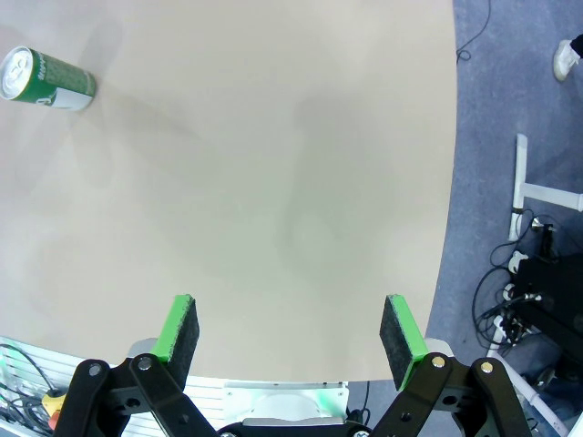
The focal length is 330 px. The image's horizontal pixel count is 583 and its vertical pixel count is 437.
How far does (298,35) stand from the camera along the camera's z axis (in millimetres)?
337

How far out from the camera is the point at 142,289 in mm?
389

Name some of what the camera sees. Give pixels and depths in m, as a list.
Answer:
- can (46, 80): 0.230 m

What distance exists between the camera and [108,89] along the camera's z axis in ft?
1.104

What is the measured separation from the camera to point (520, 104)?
125.3 centimetres

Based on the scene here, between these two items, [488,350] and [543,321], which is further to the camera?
[488,350]

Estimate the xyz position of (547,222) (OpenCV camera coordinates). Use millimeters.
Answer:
(1334, -17, 1375)

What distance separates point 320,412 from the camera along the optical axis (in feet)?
1.925

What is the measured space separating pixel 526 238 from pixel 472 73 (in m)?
0.848

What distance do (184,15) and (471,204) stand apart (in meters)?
1.389

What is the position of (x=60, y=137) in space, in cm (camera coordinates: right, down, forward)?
(-29.7, -11.4, 34.3)

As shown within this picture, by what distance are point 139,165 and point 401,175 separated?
0.309 meters

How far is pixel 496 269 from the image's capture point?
4.634 feet

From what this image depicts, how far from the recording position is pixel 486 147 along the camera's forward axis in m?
1.290

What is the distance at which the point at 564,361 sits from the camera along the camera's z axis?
156.7cm

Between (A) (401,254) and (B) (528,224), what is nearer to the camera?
(A) (401,254)

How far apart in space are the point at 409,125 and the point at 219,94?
0.223m

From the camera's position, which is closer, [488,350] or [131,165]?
[131,165]
